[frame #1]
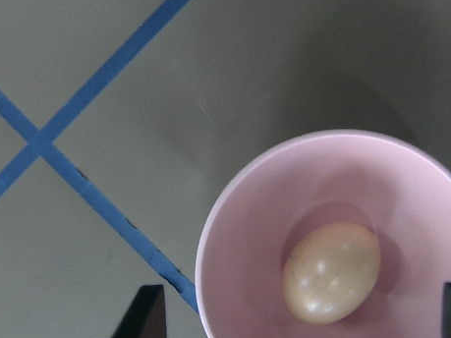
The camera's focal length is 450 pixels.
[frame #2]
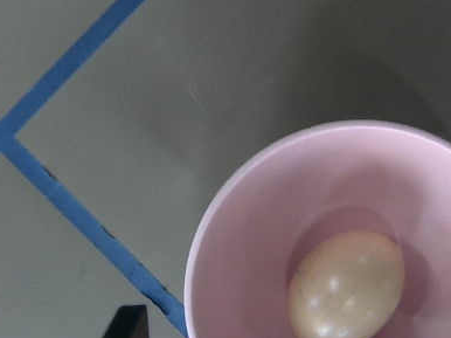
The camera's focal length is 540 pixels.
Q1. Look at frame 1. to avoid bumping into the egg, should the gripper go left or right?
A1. left

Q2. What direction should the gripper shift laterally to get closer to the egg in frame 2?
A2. right

